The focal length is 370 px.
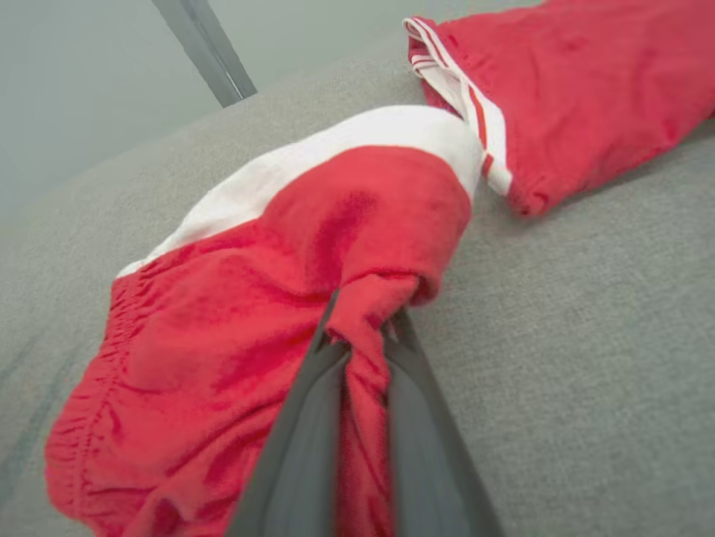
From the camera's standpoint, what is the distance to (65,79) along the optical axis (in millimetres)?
552

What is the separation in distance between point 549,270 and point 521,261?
1.2 cm

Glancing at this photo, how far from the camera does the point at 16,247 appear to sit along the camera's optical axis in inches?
12.74

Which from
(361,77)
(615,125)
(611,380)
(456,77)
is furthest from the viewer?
(361,77)

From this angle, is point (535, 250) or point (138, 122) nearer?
point (535, 250)

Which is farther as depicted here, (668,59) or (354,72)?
(354,72)

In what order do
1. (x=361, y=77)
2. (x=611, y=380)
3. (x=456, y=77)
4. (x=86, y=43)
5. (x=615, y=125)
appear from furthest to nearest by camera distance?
1. (x=86, y=43)
2. (x=361, y=77)
3. (x=456, y=77)
4. (x=615, y=125)
5. (x=611, y=380)

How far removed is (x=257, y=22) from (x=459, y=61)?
460mm

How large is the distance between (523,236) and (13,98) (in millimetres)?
787

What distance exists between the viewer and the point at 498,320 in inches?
5.97

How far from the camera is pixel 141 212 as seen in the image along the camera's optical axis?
0.281 m

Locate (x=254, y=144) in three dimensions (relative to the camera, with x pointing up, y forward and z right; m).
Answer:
(0.097, 0.284, -0.080)

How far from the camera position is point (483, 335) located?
5.91 inches

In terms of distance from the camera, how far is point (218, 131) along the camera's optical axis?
32.0 cm

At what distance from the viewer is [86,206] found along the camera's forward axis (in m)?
0.324

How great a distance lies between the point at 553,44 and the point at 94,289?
12.76 inches

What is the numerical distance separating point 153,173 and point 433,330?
0.940 feet

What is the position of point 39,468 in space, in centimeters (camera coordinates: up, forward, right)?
(-10.0, 17.3, -15.8)

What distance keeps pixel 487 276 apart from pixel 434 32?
0.171 meters

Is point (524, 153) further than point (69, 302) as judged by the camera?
No

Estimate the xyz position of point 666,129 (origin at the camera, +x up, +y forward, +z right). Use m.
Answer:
(0.061, 0.159, 0.137)

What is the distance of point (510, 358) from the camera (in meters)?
0.142

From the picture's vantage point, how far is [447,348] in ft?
0.496
